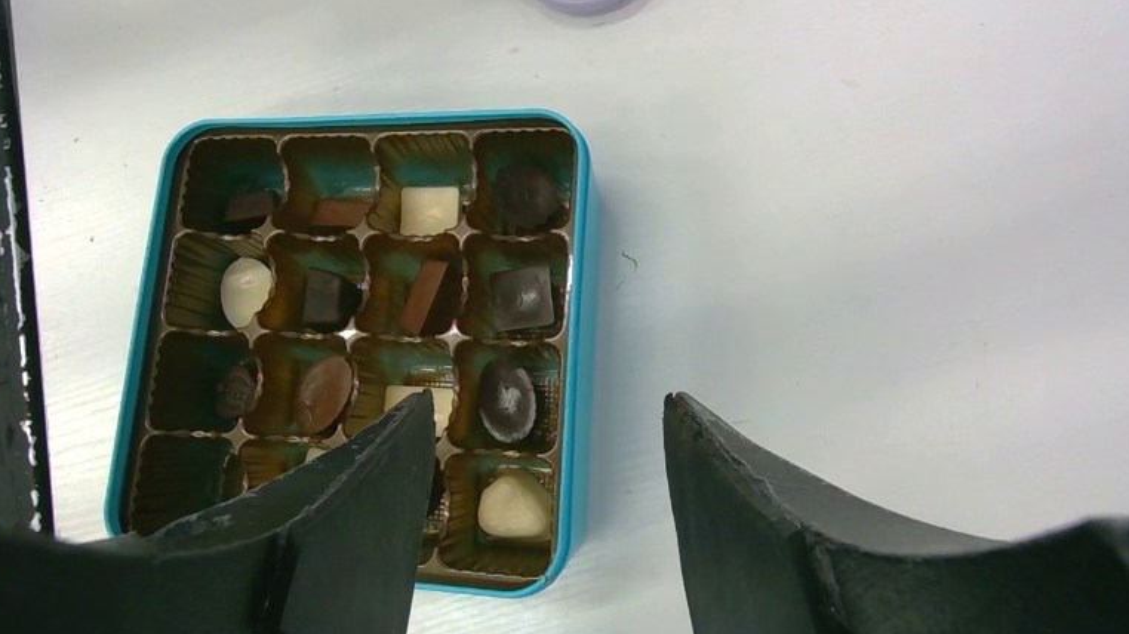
Would shoving the teal box at (319, 174) rightward bring it closer to the middle of the picture? -> yes
If a pan meant to centre the teal box at (319, 174) went the wrong way, which edge of the view would the teal box at (319, 174) drift toward, right or left? -> left
